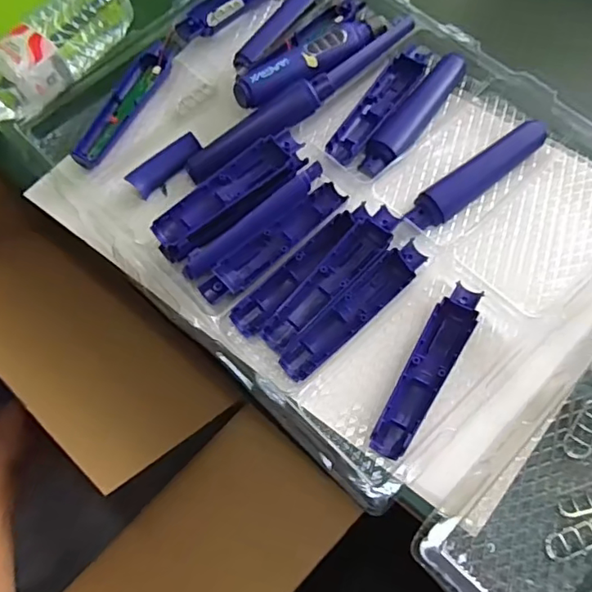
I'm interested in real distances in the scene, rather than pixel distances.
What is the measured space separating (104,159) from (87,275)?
0.485 feet

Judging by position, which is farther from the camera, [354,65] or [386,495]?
[354,65]

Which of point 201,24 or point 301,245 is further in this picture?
point 201,24

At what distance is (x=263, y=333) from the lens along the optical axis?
50.7 centimetres

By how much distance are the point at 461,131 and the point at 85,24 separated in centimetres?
43.0

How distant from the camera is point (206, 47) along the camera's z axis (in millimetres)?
664

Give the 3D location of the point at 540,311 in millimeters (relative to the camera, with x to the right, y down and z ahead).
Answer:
(220, 15, 488)

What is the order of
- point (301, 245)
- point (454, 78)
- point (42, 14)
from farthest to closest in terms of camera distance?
point (42, 14), point (454, 78), point (301, 245)

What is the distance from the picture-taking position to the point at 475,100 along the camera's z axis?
0.61 m

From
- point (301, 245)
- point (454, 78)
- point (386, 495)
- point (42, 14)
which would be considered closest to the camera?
point (386, 495)

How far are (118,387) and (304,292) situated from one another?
31.2cm

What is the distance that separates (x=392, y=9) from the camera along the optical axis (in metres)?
0.66

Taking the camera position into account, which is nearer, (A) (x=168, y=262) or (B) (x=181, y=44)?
(A) (x=168, y=262)

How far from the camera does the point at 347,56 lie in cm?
61.3

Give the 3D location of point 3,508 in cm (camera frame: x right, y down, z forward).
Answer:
(-29.4, 21.6, 56.1)

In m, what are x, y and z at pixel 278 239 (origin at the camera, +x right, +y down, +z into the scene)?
(-0.016, -0.054, 0.551)

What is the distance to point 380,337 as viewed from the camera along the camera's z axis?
500mm

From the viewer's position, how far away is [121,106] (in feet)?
2.07

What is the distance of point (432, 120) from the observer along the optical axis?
59.7 centimetres

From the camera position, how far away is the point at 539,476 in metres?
0.44

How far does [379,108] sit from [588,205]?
0.24 metres

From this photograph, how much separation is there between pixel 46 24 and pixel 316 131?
325 millimetres

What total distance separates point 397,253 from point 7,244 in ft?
1.47
